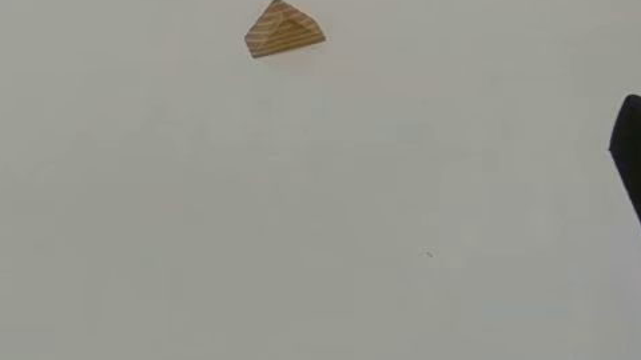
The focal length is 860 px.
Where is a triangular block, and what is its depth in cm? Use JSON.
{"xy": [282, 32], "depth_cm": 54.4}
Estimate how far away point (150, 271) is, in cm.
42.0
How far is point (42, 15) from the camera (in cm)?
60.0
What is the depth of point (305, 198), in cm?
44.5
